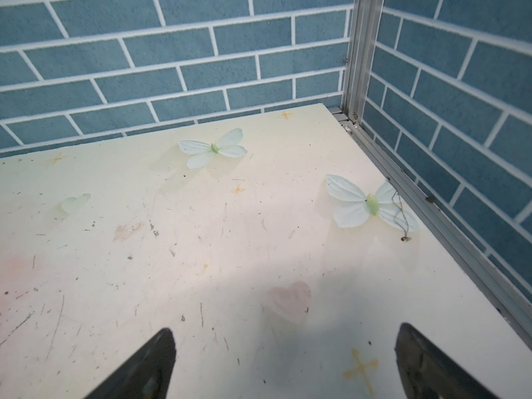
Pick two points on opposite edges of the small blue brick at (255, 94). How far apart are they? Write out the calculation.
Physical size ≈ 11.8 cm
Edge pixels: (228, 99), (291, 89)
Apparent size = √((291 - 228)² + (99 - 89)²) = 64 px
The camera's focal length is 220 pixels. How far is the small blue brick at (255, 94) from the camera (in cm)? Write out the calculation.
Distance from the camera = focal length · physical size / apparent size = 220 · 11.8 / 64 = 40.6 cm
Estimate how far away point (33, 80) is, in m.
0.33
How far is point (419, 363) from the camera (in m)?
0.08
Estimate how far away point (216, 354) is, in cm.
16.7
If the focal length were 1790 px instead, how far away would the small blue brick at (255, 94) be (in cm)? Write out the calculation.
Distance from the camera = focal length · physical size / apparent size = 1790 · 11.8 / 64 = 330.0 cm
